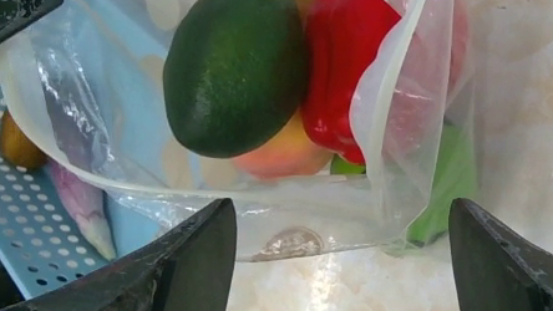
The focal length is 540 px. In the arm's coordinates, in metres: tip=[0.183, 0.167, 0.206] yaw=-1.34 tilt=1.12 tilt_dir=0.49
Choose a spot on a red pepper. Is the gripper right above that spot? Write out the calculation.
Red pepper: at (350, 21)
Going straight down, the gripper lands at: (374, 211)
Gap right in the image ≈ -0.020 m
Gap up in the image ≈ 0.073 m
Image right, in the arm's axes = (cos(yaw), sin(yaw)) = (cos(-1.34), sin(-1.34)) = (0.229, -0.973)
Image up, in the arm's axes = (-sin(yaw), cos(yaw)) = (0.973, 0.229)
Move = gap right × image right + gap up × image up = -0.020 × (0.229, -0.973) + 0.073 × (0.973, 0.229) = (0.066, 0.036) m
New position = tip + move = (0.183, 0.167) + (0.066, 0.036) = (0.249, 0.203) m
Length of the move = √(0.066² + 0.036²) = 0.075 m
Lined up (within 0.02 m)? 0.075 ≥ 0.02, so no
